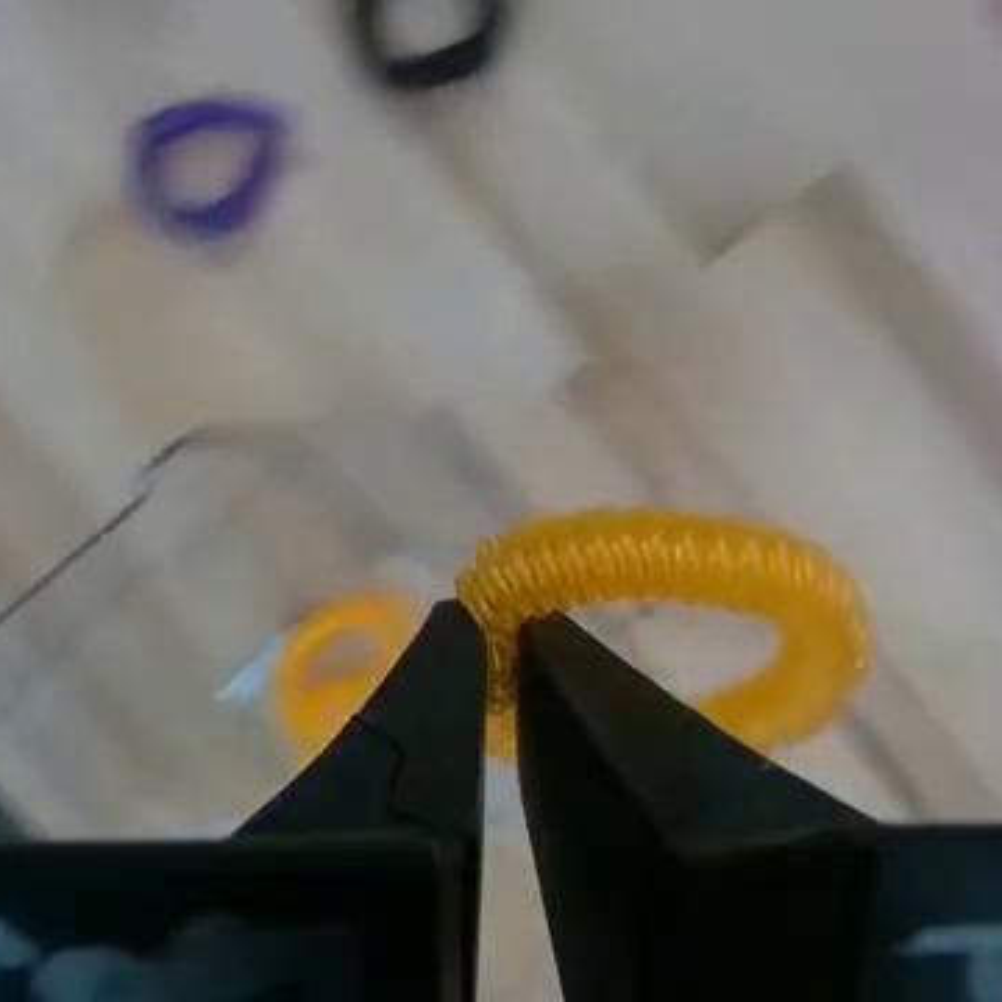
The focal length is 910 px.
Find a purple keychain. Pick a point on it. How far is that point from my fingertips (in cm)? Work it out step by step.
Where the fingertips would meet: at (515, 652), depth ≈ 10.9 cm
Purple keychain: at (204, 221), depth ≈ 29.7 cm
Forward = object depth − fingertip depth = 29.7 − 10.9 = 18.8 cm
Right of the fingertips ≈ -8.4 cm
Down from the fingertips ≈ -10.9 cm
Total distance = √(forward² + right² + down²) = √(18.8² + (-8.4)² + (-10.9)²) = 23.3 cm
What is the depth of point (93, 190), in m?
0.306
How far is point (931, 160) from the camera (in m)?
0.234
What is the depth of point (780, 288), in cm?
25.3
